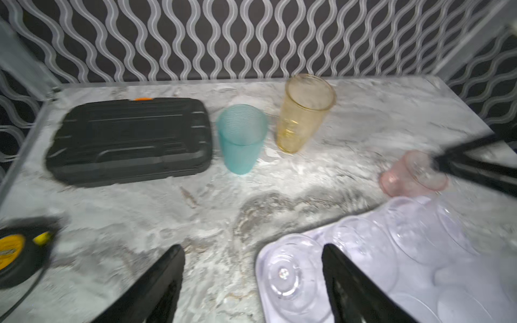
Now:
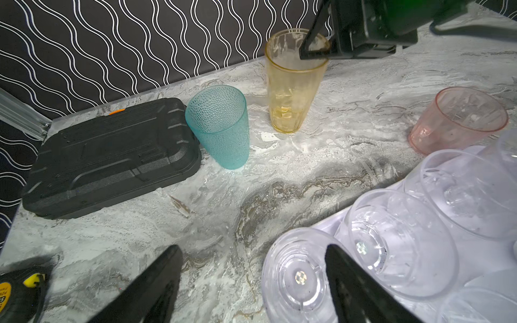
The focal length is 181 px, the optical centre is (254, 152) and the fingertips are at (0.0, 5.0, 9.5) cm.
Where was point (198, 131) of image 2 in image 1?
[225, 140]
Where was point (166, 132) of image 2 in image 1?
[189, 131]
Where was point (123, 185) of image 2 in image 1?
[144, 169]
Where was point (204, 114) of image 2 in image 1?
[233, 127]
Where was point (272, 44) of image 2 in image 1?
[293, 83]
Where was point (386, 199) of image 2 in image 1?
[357, 224]
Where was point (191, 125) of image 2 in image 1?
[222, 134]
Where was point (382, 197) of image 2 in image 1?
[354, 222]
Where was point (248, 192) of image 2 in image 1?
[249, 196]
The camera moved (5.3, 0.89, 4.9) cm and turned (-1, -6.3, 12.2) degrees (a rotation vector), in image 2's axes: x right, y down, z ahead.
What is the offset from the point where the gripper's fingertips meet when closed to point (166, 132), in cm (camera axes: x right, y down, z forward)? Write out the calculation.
In image 1: (189, 131)
Lens distortion: small
Without the rotation = (189, 131) rotated by (1, 6.3, -12.2) degrees = (207, 140)
Disparity in x = 207 − 166 = 41 px
Pixels from centre = 207 − 254 = -47 px
Depth = (focal length × move right − pixels from centre × move ahead) / disparity = (181 × 5.3 − (-47) × 4.9) / 41 = (959.3 − (-230.3)) / 41 = 1189.6 / 41 = 29.0 cm
Right of the camera ≈ -14.2 cm
Down from the camera ≈ -3.0 cm
Offset = (right, down, depth) − fingertips = (-14.2, -3.0, 29.0) − (0.0, 5.0, 9.5) = (-14.2, -8.0, 19.5) cm
Is that point where the fingertips would close? no
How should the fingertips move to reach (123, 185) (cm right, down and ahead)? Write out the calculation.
In image 1: (144, 169)
Lens distortion: small
Without the rotation = (144, 169) rotated by (1, 6.3, -12.2) degrees = (175, 184)
Disparity in x = 175 − 123 = 52 px
Pixels from centre = 175 − 254 = -79 px
Depth = (focal length × move right − pixels from centre × move ahead) / disparity = (181 × 5.3 − (-79) × 4.9) / 52 = (959.3 − (-387.1)) / 52 = 1346.4 / 52 = 25.9 cm
Right of the camera ≈ -18.7 cm
Down from the camera ≈ 4.5 cm
Offset = (right, down, depth) − fingertips = (-18.7, 4.5, 25.9) − (0.0, 5.0, 9.5) = (-18.7, -0.5, 16.4) cm
Is that point where the fingertips would close? no
